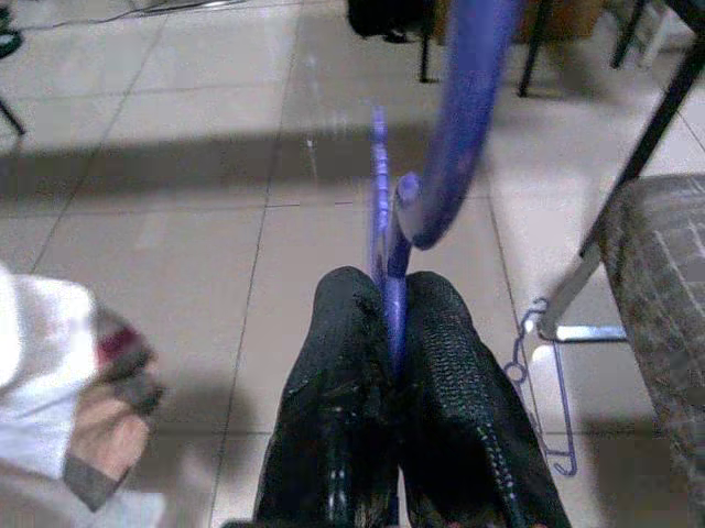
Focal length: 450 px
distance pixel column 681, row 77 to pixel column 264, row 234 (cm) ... 79.2
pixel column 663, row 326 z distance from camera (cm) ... 46.9
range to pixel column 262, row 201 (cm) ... 107.2
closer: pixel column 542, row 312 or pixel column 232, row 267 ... pixel column 542, row 312
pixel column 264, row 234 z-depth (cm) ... 101.4
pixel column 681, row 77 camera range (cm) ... 62.0
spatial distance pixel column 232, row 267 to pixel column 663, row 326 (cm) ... 77.5
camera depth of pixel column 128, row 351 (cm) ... 35.6
